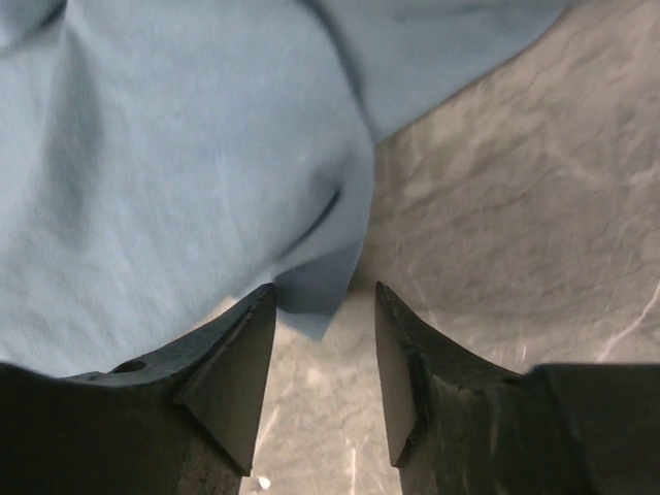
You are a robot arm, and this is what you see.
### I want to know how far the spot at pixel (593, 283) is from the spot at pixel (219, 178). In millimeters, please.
Looks like 130 mm.

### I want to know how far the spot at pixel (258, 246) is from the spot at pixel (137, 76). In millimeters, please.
Looks like 67 mm.

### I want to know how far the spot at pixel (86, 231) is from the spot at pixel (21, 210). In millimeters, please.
Looks like 27 mm.

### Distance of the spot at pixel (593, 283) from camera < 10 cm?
No

